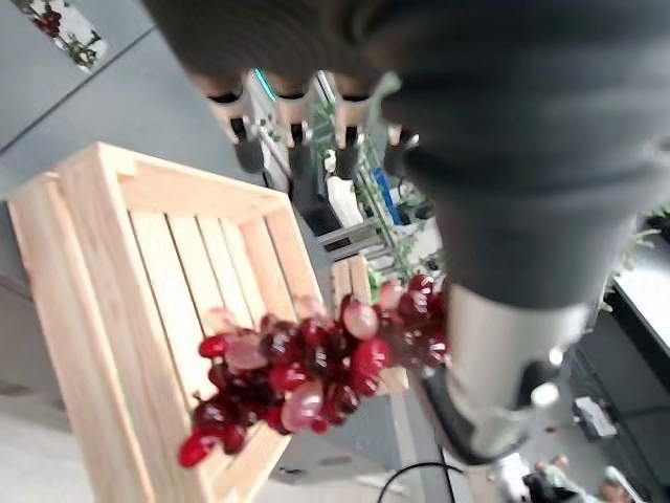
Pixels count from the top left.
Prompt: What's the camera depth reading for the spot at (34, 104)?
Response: 0.377 meters

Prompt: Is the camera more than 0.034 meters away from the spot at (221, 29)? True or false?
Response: true

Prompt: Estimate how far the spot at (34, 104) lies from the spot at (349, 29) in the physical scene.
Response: 0.497 meters

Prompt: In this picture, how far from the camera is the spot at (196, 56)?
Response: 0.079 meters

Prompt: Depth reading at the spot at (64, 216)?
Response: 0.287 meters

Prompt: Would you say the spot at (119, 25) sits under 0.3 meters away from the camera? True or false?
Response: false

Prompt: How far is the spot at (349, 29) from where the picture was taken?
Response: 0.065 meters

